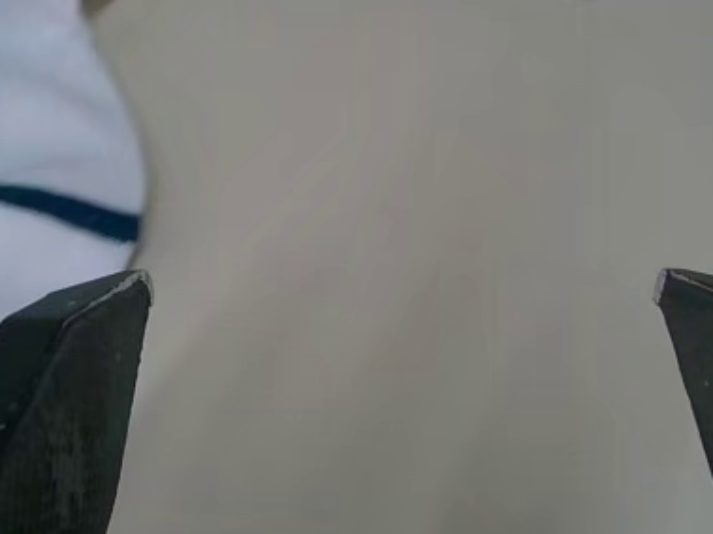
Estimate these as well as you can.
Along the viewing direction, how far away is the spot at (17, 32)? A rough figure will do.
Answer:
215 mm
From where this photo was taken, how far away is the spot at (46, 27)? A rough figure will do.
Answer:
217 mm
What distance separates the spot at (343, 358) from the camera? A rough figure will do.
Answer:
176 mm
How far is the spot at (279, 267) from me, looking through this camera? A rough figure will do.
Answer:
190 mm
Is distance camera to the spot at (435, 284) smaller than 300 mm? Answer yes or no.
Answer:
yes
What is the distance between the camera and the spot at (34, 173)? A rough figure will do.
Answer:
192 mm
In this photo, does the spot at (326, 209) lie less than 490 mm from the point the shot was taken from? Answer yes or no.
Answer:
yes
